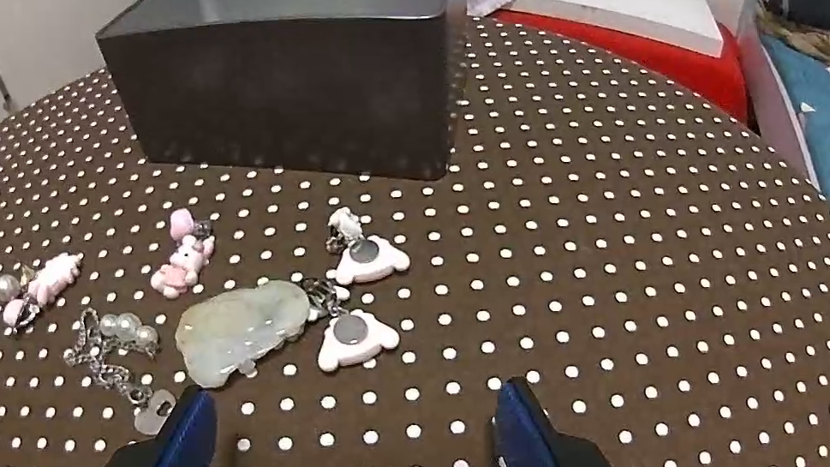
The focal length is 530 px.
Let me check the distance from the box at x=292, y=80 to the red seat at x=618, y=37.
1.128 metres

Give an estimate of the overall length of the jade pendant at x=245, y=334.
0.043 metres

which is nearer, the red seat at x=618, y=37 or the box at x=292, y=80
the box

